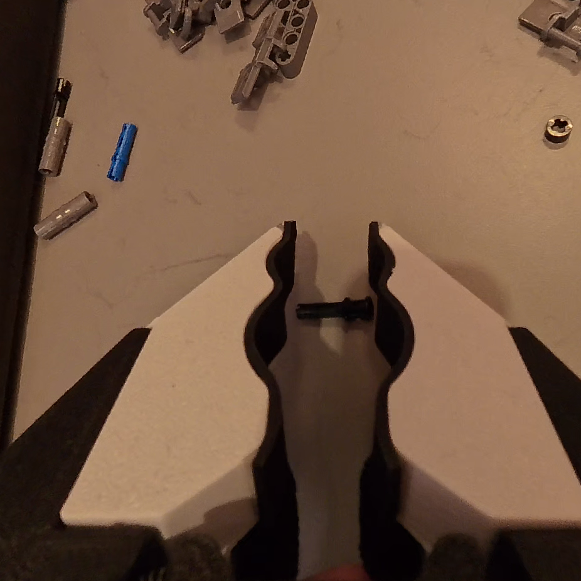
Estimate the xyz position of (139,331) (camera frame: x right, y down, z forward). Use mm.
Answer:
(-27, 7, 96)

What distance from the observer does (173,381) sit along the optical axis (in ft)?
0.277

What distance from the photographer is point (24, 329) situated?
0.199 meters

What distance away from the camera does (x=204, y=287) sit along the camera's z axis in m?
0.107

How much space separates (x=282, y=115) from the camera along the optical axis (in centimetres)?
18.8

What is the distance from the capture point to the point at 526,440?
71 millimetres

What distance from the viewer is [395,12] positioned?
183 millimetres

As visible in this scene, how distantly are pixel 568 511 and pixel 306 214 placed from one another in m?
0.127

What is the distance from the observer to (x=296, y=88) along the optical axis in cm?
18.9

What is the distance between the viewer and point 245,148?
7.43 inches

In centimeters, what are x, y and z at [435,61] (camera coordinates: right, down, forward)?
(5.2, -8.1, 17.2)
